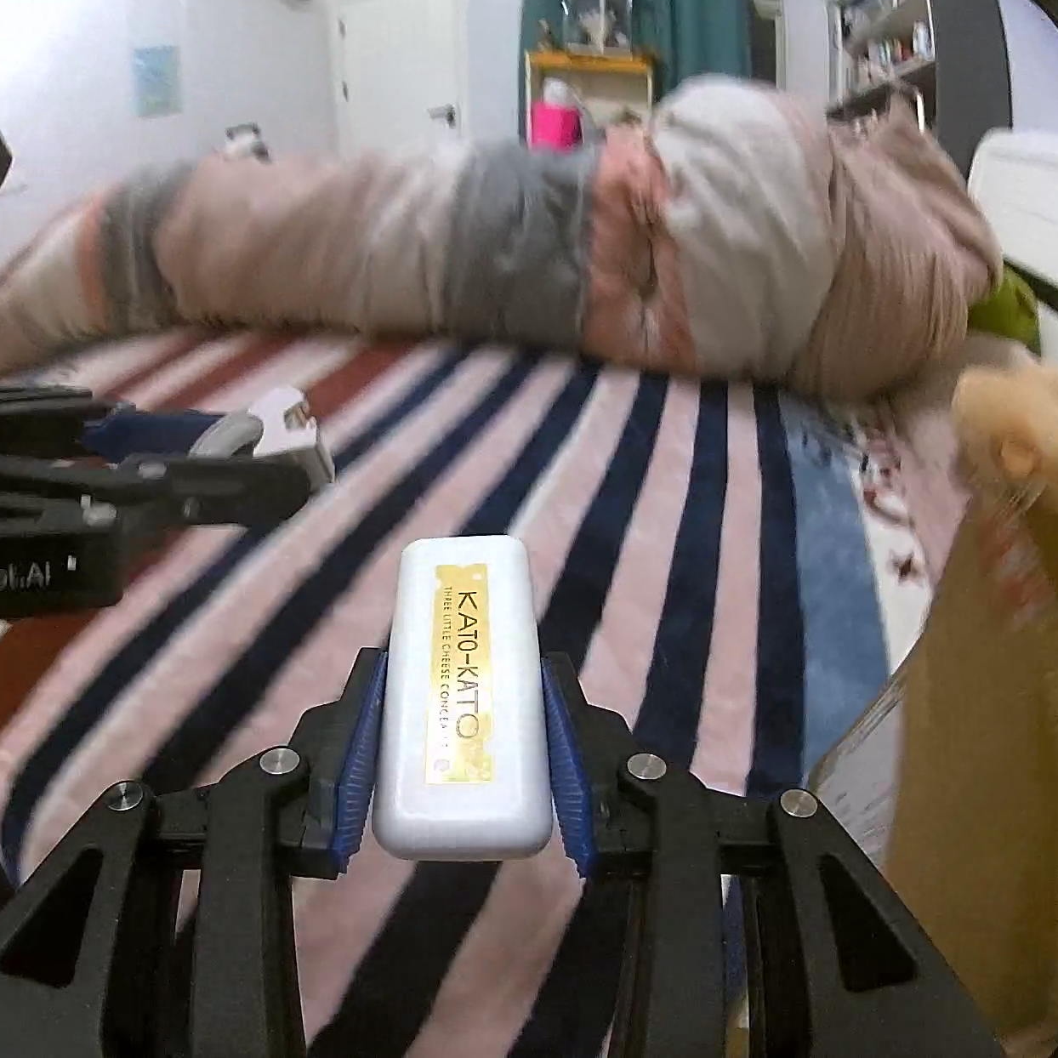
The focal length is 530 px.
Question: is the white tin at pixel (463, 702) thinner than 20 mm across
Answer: nope

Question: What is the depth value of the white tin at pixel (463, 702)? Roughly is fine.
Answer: around 10 cm

